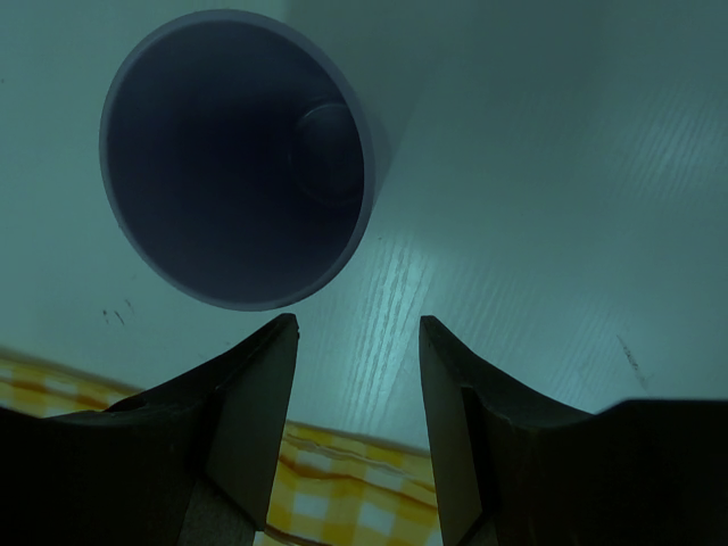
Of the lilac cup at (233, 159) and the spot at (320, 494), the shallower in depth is the lilac cup at (233, 159).
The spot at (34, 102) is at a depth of 275 mm.
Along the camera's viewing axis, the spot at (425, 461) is 294 mm out.
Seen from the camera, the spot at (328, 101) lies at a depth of 246 mm.
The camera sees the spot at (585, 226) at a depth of 241 mm.
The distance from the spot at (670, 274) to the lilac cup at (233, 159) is 234 mm.
